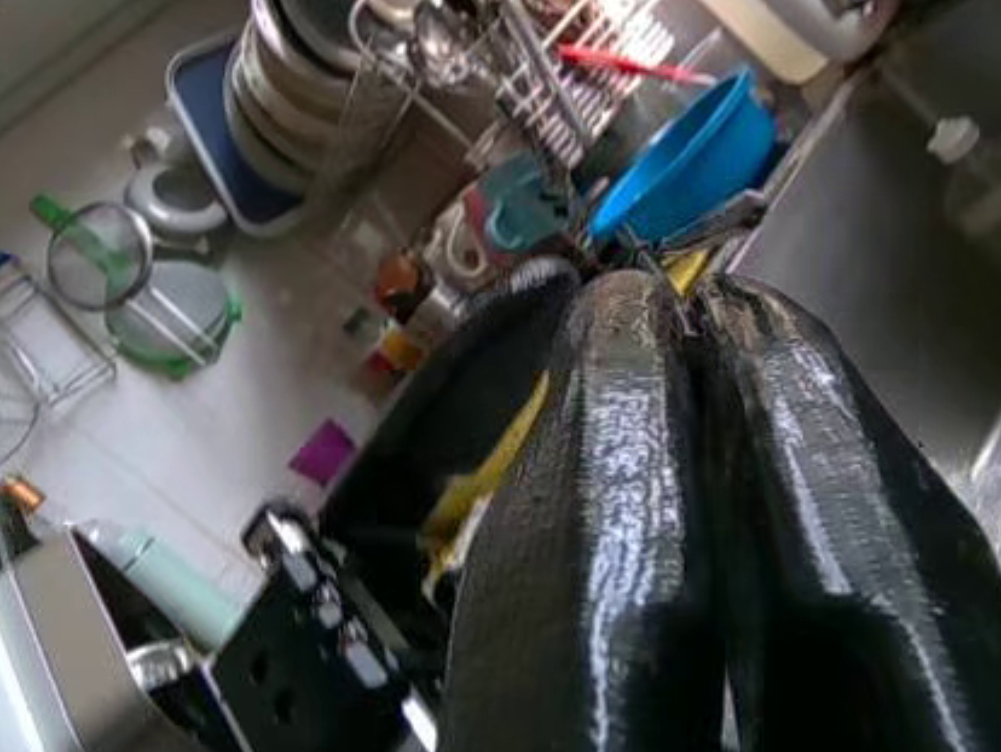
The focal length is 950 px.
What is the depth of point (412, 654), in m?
0.179
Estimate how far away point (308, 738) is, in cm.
16.2
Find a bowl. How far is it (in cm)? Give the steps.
Position in the image: (709, 155)
Endpoints: (627, 225), (763, 109)
Apparent size = √((763 - 627)² + (225 - 109)²) = 179 px
True size ≈ 12.3 cm
Depth = focal length × true size / apparent size = 950 × 12.3 / 179 = 65.3 cm
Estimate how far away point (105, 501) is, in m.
1.016
